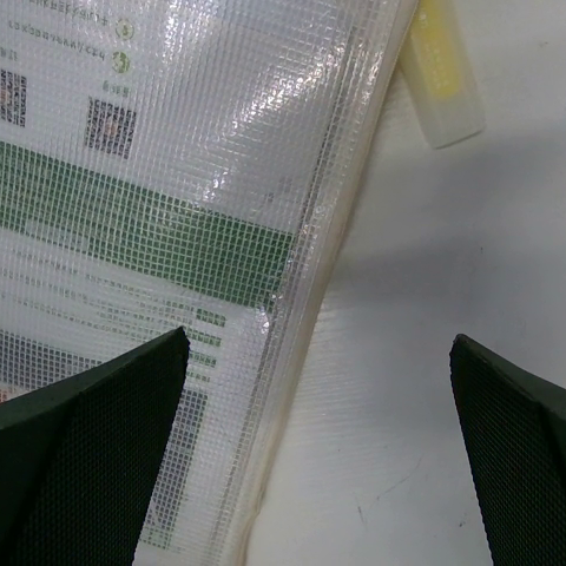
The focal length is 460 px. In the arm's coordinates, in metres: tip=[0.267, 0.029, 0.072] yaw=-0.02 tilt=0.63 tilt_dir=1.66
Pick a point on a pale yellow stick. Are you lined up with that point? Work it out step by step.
Pale yellow stick: at (442, 83)
Spot straight below the gripper: (334, 288)
Offset right in the picture ≈ 0.042 m
Offset up in the picture ≈ 0.086 m
Picture right, in the arm's axes = (cos(yaw), sin(yaw)) = (cos(-0.02), sin(-0.02)) = (1.000, -0.020)
Picture up, in the arm's axes = (-sin(yaw), cos(yaw)) = (0.020, 1.000)
Move = offset right × picture right + offset up × picture up = 0.042 × (1.000, -0.020) + 0.086 × (0.020, 1.000) = (0.044, 0.085) m
Target = tip + move = (0.267, 0.029) + (0.044, 0.085) = (0.311, 0.114) m
Length of the move = √(0.044² + 0.085²) = 0.096 m
Lined up (within 0.02 m)? 0.096 ≥ 0.02, so no
